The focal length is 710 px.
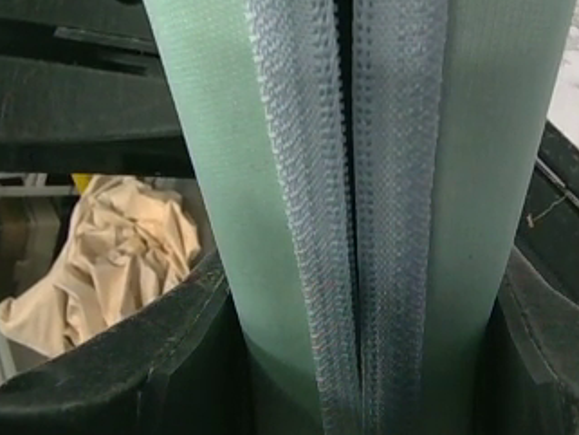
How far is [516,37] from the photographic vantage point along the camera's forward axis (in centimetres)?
6.5

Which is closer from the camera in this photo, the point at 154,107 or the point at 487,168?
the point at 487,168

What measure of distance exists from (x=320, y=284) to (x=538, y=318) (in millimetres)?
31

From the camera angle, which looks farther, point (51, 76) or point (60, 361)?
point (51, 76)

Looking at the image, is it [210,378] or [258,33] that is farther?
[210,378]

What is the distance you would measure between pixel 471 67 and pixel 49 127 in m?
0.13

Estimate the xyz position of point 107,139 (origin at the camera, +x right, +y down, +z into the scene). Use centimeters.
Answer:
(-4.4, -1.9, 18.0)

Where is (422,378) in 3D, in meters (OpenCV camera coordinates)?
(0.018, 0.022, 0.097)

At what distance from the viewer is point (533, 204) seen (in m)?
0.47

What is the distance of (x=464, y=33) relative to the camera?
0.06 metres

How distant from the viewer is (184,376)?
88 millimetres

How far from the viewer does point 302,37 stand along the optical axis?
65 millimetres

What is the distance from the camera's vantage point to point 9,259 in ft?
8.64

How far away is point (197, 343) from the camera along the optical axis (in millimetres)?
94

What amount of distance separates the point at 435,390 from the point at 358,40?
55 millimetres

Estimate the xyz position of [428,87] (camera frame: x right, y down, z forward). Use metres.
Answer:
(0.013, -0.013, 0.067)

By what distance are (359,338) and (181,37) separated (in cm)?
4.4

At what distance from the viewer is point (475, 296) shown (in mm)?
90

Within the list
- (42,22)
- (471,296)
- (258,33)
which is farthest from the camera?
(42,22)

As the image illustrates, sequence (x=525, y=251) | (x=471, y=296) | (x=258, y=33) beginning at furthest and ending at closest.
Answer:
1. (x=525, y=251)
2. (x=471, y=296)
3. (x=258, y=33)

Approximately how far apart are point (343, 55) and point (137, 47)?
0.12 meters

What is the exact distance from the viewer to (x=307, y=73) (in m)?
0.07

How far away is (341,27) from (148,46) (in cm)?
11.5
